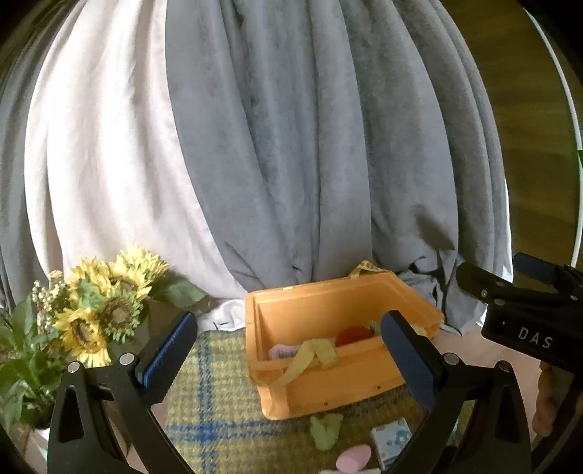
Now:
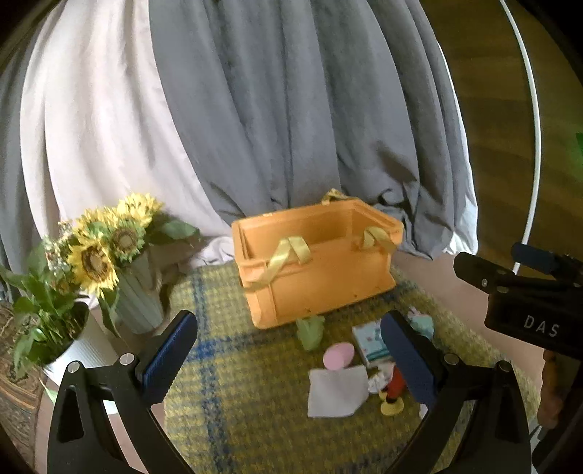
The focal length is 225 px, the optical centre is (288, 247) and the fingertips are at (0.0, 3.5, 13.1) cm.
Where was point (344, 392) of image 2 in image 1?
out of view
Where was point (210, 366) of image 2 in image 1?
[211, 451]
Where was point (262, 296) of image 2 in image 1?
[275, 388]
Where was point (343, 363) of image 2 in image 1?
[357, 467]
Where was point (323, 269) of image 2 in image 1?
[348, 368]
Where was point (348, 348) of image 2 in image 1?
[364, 452]
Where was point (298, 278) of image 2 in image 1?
[318, 374]
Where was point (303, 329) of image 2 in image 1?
[317, 429]
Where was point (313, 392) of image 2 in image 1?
out of view
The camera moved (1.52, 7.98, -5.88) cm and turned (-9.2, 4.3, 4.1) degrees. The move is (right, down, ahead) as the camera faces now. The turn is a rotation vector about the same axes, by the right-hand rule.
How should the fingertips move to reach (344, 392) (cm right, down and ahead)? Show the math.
Same point in image 1: out of view, so can't triangulate
Depth ≈ 24.0 cm
Right of the camera ≈ 7.2 cm
Down from the camera ≈ 18.7 cm
Offset = (right, down, depth) - fingertips = (7.2, 18.7, 24.0) - (0.0, 3.5, 13.1) = (7.2, 15.2, 10.9) cm
Is that point where the fingertips would close? no
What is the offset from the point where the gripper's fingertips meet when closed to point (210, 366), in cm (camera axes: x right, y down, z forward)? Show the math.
Same point in image 1: (211, 451)
Lens distortion: too large to triangulate
Depth ≈ 30.4 cm
Right of the camera ≈ -12.4 cm
Down from the camera ≈ 18.7 cm
Offset = (right, down, depth) - fingertips = (-12.4, 18.7, 30.4) - (0.0, 3.5, 13.1) = (-12.4, 15.2, 17.3) cm
Is that point where the fingertips would close? no
